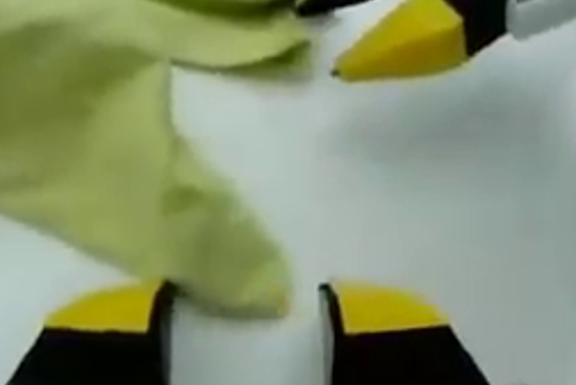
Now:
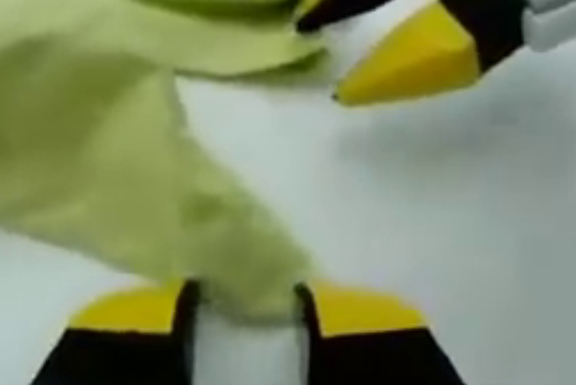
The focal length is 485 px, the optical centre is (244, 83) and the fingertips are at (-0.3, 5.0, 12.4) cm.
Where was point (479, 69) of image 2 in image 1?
[465, 53]
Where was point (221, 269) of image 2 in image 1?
[198, 264]
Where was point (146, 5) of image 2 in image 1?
out of view
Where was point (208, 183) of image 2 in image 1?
[189, 173]
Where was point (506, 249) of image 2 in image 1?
[480, 244]
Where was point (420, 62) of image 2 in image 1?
[413, 41]
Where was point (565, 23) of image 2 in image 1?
[544, 13]
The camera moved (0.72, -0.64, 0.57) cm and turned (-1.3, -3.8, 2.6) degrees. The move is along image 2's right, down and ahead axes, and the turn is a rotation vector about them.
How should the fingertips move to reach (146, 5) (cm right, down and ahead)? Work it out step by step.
Match in image 1: out of view, so can't triangulate
Depth ≈ 18.3 cm
Right of the camera = (x − centre x) × depth / focal length = (146 − 244) × 18.3 / 485 = -3.7 cm
Down from the camera = (y − centre y) × depth / focal length = (5 − 83) × 18.3 / 485 = -2.9 cm
Offset = (right, down, depth) − fingertips = (-3.7, -2.9, 18.3) − (-0.3, 5.0, 12.4) = (-3.4, -7.9, 5.9) cm
Would the fingertips close on that exact spot? no
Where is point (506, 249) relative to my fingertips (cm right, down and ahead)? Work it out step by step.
Match in image 1: (480, 244)
Lens distortion: too large to triangulate
Depth ≈ 14.8 cm
Right of the camera ≈ 9.4 cm
Down from the camera ≈ 6.0 cm
Offset = (right, down, depth) − fingertips = (9.4, 6.0, 14.8) − (-0.3, 5.0, 12.4) = (9.7, 1.0, 2.4) cm
Would the fingertips close on that exact spot? no
